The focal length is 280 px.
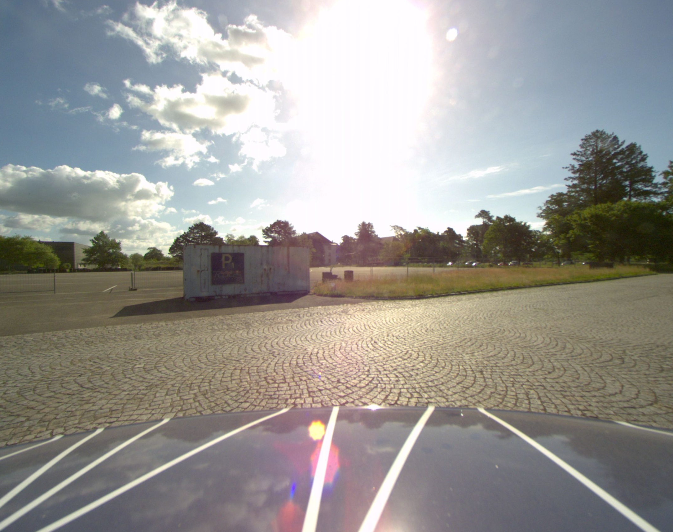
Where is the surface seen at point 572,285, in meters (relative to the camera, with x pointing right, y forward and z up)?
(18.18, 21.74, -1.49)

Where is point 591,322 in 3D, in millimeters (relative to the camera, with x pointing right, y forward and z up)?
(7418, 8216, -1640)

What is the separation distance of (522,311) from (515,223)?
58311mm

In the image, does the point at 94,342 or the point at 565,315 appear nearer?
the point at 94,342

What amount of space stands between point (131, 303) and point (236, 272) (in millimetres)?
5072

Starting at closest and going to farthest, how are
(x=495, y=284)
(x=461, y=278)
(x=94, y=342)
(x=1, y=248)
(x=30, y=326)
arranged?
1. (x=94, y=342)
2. (x=30, y=326)
3. (x=495, y=284)
4. (x=461, y=278)
5. (x=1, y=248)

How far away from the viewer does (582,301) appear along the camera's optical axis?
12.3m

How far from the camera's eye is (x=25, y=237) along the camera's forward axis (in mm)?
77005

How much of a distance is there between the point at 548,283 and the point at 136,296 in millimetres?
26707

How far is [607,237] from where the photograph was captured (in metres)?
43.7

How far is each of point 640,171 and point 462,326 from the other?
74.6m

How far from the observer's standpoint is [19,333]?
24.8ft

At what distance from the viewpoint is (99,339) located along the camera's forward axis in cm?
702

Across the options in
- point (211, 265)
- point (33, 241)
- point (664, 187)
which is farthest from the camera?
point (33, 241)

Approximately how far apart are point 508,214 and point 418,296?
5947 cm

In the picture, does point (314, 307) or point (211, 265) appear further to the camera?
point (211, 265)

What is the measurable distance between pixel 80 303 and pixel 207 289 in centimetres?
599

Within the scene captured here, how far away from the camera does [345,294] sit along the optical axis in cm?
1459

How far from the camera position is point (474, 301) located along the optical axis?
43.7 ft

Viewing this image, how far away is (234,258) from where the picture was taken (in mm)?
13374

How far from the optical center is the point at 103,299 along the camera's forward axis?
1429 cm

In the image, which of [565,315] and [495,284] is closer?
[565,315]

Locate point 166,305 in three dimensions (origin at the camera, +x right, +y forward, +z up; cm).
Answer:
(-729, 1209, -170)
